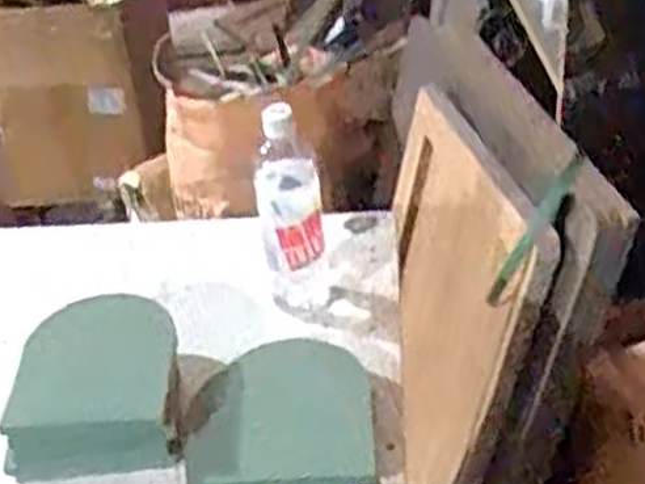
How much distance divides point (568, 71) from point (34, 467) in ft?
2.586

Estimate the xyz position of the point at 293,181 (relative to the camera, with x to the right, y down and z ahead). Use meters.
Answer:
(-0.030, -0.061, 1.041)

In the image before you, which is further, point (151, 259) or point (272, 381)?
point (151, 259)

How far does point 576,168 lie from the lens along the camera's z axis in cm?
120.5

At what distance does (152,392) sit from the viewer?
0.926 meters

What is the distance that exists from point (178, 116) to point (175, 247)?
538 millimetres

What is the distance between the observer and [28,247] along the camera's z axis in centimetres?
125.2

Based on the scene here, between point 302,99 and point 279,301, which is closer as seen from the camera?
point 279,301

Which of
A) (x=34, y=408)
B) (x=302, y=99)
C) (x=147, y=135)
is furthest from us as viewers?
(x=147, y=135)

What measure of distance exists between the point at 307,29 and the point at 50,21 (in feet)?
1.912

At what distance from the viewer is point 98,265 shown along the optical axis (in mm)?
1231

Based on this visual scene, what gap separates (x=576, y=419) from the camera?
1.404 meters

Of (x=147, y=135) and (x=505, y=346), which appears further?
(x=147, y=135)

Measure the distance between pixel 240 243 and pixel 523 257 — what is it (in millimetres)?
339

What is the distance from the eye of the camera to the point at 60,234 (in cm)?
125.4

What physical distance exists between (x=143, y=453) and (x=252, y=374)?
0.492 ft

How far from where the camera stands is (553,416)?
1.410 meters

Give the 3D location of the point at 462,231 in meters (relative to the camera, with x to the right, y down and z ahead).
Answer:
(0.199, -0.015, 1.478)

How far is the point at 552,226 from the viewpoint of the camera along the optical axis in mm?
1208

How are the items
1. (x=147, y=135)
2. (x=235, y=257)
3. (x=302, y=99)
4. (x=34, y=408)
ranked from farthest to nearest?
(x=147, y=135)
(x=302, y=99)
(x=235, y=257)
(x=34, y=408)

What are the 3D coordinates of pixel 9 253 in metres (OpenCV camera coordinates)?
(-0.385, 0.015, 1.256)

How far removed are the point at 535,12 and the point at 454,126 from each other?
204mm

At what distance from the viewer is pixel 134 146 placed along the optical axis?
259.0cm
